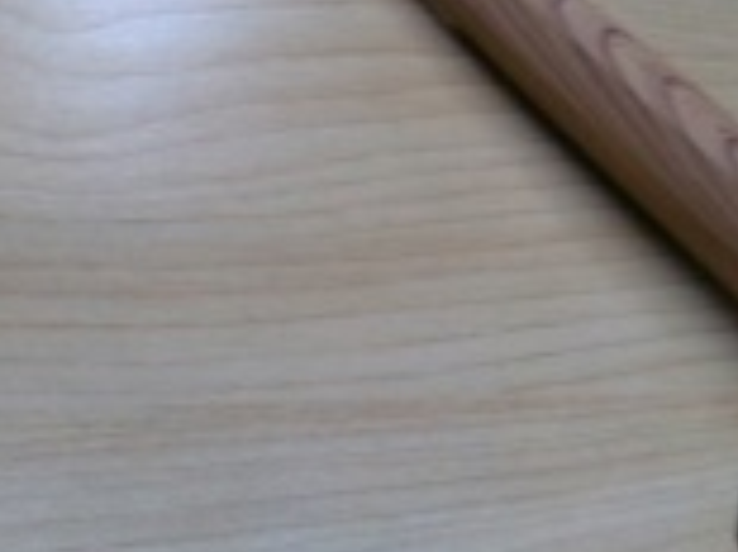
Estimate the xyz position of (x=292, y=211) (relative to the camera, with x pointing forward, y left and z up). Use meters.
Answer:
(0.162, 0.012, 0.010)

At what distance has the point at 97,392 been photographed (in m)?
0.129

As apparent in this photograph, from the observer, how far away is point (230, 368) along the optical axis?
0.140 m

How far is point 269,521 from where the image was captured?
12.8 cm

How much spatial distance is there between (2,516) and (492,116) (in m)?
0.118

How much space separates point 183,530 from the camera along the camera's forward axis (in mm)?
122

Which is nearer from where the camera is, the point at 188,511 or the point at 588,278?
the point at 188,511

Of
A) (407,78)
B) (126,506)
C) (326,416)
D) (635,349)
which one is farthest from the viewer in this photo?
(407,78)

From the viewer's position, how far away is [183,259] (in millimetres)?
148

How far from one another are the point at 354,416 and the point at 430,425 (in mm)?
11

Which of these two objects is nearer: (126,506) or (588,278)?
(126,506)

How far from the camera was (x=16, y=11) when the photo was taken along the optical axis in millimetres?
166

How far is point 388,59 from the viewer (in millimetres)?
196

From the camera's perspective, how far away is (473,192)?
0.596 feet

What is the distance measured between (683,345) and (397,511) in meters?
0.064

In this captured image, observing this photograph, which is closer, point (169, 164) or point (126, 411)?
point (126, 411)

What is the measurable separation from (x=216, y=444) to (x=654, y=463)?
0.218 feet

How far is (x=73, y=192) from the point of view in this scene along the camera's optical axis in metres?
0.148

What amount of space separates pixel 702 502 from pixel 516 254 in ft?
0.152

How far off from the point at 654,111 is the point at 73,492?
0.384ft

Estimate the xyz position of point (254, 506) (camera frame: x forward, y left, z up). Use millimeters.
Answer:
(129, 14, -29)

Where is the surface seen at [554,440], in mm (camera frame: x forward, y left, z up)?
(155, -26, -24)

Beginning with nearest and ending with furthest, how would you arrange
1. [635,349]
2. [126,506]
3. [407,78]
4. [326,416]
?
1. [126,506]
2. [326,416]
3. [635,349]
4. [407,78]
